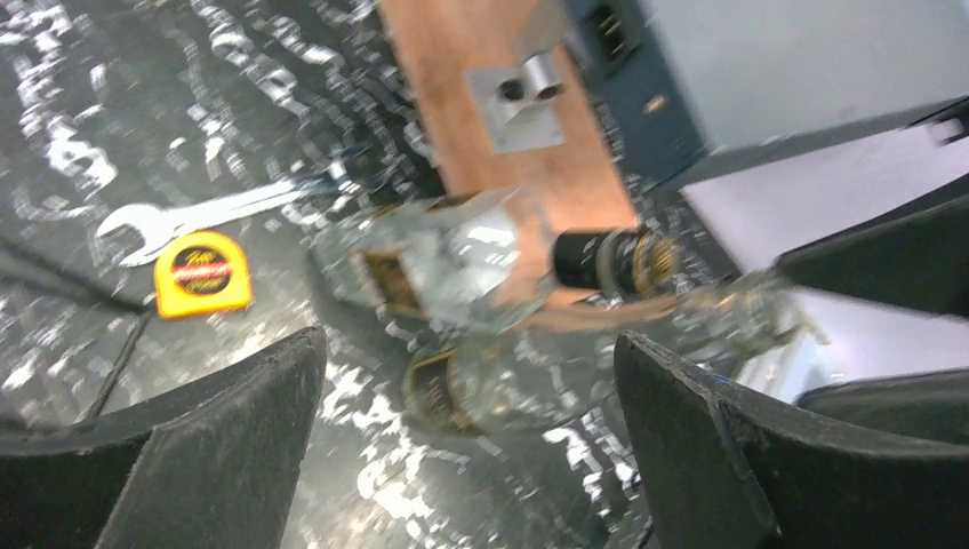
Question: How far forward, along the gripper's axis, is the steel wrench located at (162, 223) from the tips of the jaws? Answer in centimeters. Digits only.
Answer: 17.9

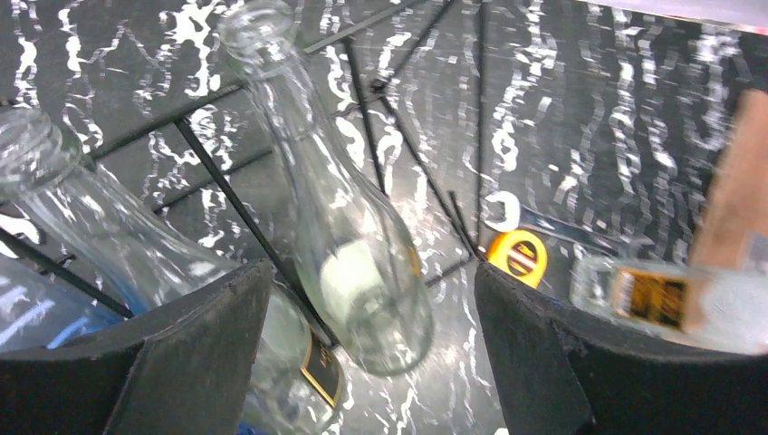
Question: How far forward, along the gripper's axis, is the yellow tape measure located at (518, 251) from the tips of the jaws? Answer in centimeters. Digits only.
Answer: 15.3

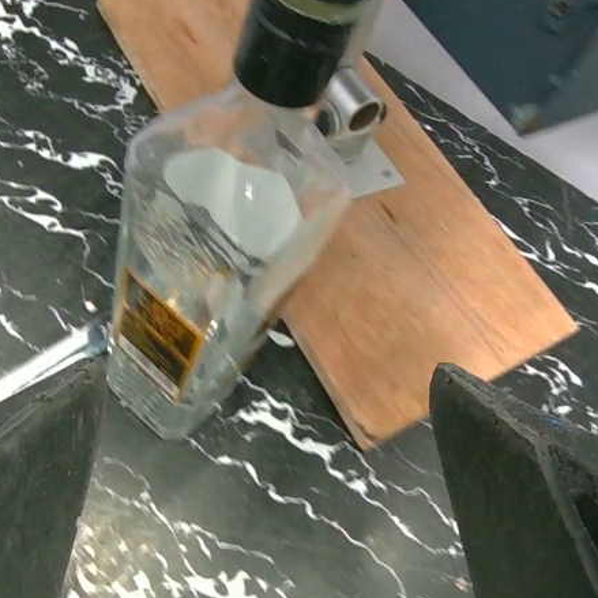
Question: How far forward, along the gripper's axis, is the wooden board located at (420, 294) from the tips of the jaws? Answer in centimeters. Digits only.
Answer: 20.1

